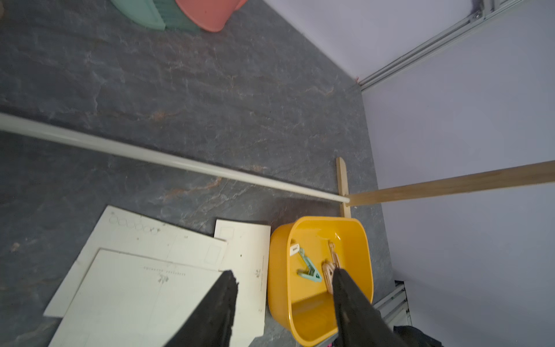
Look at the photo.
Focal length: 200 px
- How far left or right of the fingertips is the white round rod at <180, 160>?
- 12.6cm to the left
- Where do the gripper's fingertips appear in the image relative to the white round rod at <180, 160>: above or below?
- below
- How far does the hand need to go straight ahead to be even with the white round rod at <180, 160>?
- 16.4cm
